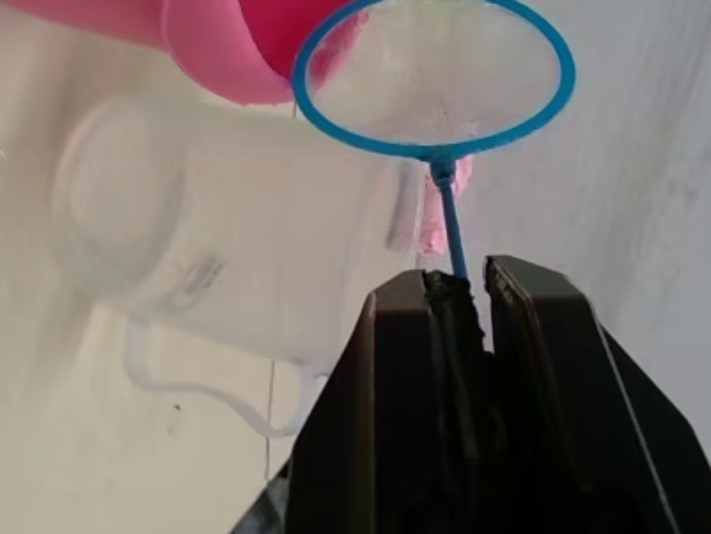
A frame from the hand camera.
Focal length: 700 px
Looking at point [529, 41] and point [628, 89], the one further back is point [628, 89].
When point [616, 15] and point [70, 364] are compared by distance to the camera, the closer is point [70, 364].
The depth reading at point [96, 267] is 25.3 cm.
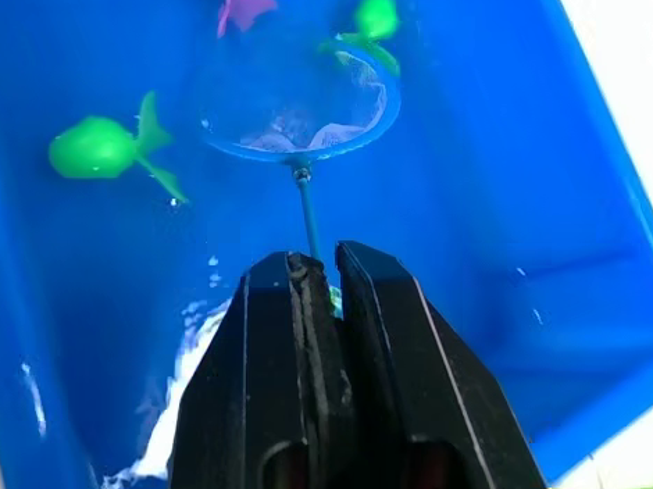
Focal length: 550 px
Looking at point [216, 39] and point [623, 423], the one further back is point [216, 39].
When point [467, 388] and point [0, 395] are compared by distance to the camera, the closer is point [467, 388].
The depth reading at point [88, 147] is 14.2 cm.
